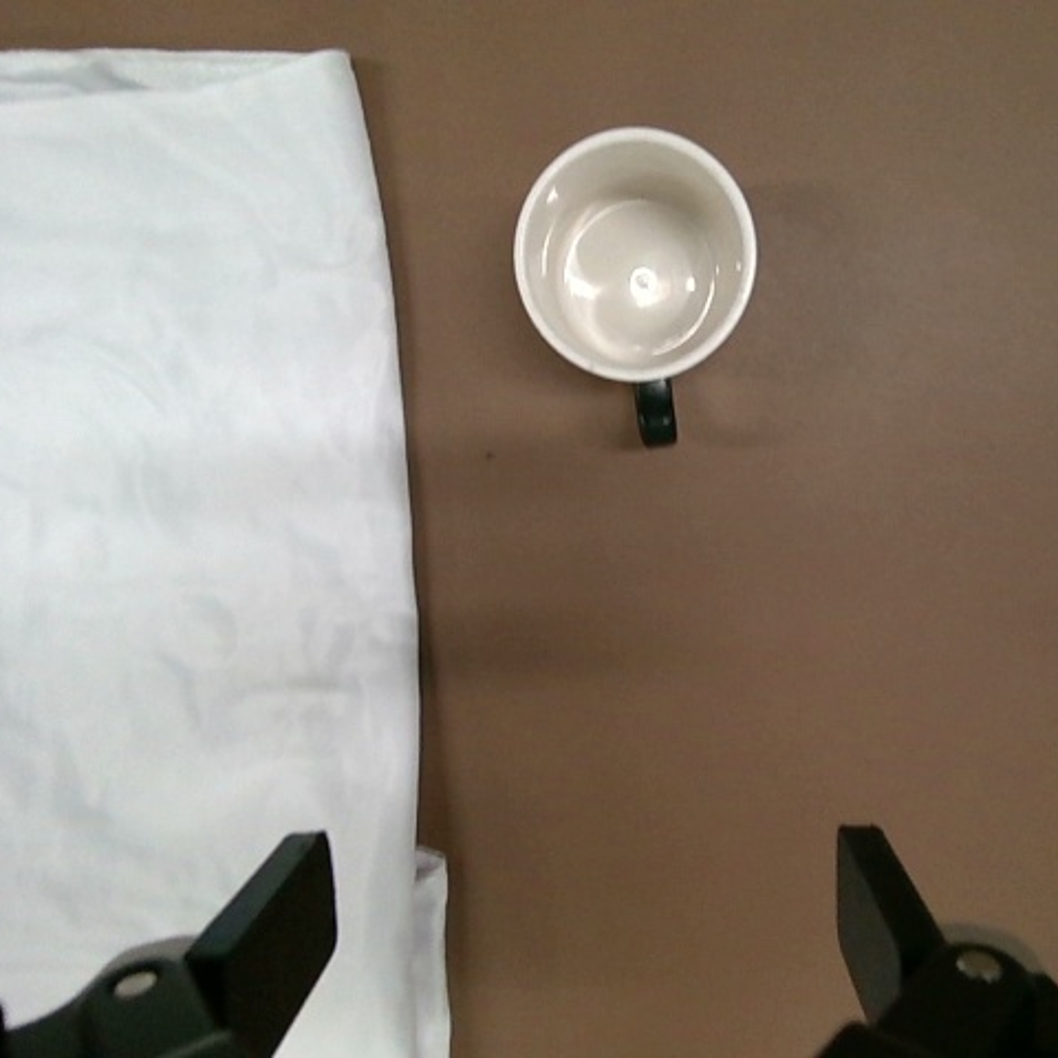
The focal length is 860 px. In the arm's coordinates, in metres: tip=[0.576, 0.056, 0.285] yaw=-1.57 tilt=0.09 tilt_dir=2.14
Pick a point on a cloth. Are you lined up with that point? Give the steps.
Cloth: pixel (175, 605)
Spot straight below the gripper: (656, 560)
Offset right in the image: about -0.256 m
Offset up in the image: about -0.022 m
Image right, in the arm's axes = (cos(yaw), sin(yaw)) = (cos(-1.57), sin(-1.57)) = (0.001, -1.000)
Image up, in the arm's axes = (-sin(yaw), cos(yaw)) = (1.000, 0.001)
Move = offset right * image right + offset up * image up = -0.256 * (0.001, -1.000) + (-0.022) * (1.000, 0.001) = (-0.022, 0.256) m
Goal = tip + move = (0.576, 0.056) + (-0.022, 0.256) = (0.554, 0.312) m
Length of the move = sqrt((-0.022)^2 + 0.256^2) = 0.257 m
Lined up (within 0.02 m)? 0.257 >= 0.02, so no
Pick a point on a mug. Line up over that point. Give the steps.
Mug: pixel (633, 232)
Spot straight below the gripper: (656, 560)
Offset right in the image: about -0.009 m
Offset up in the image: about 0.161 m
Image right, in the arm's axes = (cos(yaw), sin(yaw)) = (cos(-1.57), sin(-1.57)) = (0.001, -1.000)
Image up, in the arm's axes = (-sin(yaw), cos(yaw)) = (1.000, 0.001)
Move = offset right * image right + offset up * image up = -0.009 * (0.001, -1.000) + 0.161 * (1.000, 0.001) = (0.161, 0.009) m
Goal = tip + move = (0.576, 0.056) + (0.161, 0.009) = (0.737, 0.065) m
Length of the move = sqrt(0.161^2 + 0.009^2) = 0.161 m
Lined up already (within 0.02 m)? 0.161 >= 0.02, so no
